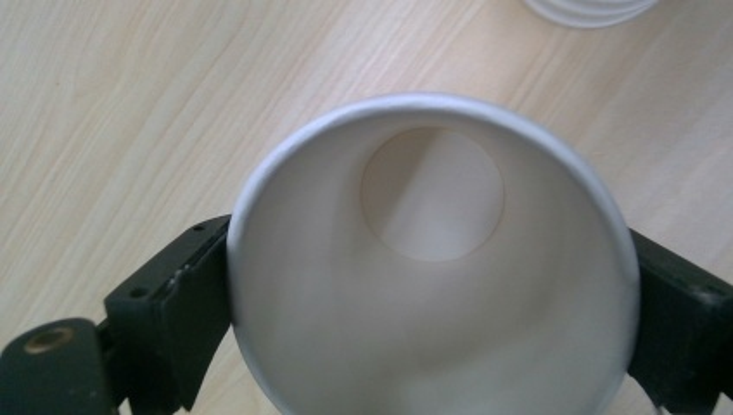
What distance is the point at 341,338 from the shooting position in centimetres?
10.1

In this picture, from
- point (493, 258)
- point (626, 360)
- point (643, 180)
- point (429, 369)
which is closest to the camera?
point (626, 360)

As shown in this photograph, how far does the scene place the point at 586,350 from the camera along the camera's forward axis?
0.257 ft

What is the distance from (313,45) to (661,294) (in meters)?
0.176

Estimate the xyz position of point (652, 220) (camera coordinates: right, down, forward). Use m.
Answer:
(0.135, 0.006, 0.175)

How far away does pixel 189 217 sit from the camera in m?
0.202

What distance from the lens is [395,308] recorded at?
130mm

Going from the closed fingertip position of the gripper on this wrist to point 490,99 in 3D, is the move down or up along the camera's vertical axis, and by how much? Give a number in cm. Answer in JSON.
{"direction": "up", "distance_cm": 6.0}

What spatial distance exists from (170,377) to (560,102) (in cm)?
18.7

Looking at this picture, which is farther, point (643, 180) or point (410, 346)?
point (643, 180)

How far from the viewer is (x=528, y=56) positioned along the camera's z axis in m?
0.177

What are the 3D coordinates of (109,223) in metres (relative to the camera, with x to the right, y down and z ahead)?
(-0.143, 0.009, 0.207)

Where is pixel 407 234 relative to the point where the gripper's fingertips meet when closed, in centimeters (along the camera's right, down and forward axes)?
(0.9, 0.5, 5.7)

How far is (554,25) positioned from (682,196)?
10.0 centimetres

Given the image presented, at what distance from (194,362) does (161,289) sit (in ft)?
0.054

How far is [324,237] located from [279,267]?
0.095 feet

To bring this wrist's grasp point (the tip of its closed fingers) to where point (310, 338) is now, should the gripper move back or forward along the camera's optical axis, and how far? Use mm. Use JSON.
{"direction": "back", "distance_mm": 19}

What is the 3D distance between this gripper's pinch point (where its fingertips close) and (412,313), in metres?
0.033

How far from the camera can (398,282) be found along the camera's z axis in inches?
5.83

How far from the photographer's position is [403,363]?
10.3cm

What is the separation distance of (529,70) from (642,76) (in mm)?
50

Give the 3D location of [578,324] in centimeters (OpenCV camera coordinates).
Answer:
(4.7, 2.6, 8.2)

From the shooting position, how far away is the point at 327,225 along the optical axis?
0.125 metres

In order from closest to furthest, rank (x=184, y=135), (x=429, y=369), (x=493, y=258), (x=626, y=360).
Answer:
(x=626, y=360)
(x=429, y=369)
(x=493, y=258)
(x=184, y=135)

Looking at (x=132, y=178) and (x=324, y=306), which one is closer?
(x=324, y=306)

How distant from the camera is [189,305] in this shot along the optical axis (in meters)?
0.066

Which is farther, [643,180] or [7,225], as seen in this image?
[7,225]
